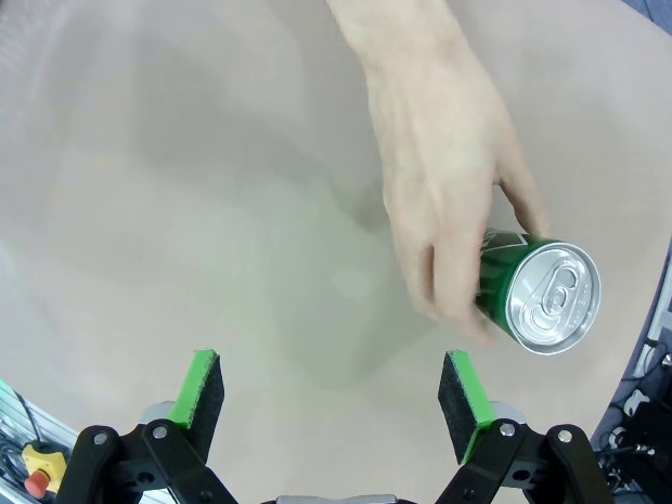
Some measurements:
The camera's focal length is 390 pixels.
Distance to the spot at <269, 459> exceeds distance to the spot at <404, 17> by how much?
16.4cm
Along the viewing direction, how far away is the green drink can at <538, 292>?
15.9cm
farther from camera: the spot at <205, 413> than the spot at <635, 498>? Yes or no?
No
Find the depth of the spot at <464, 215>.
16.6cm
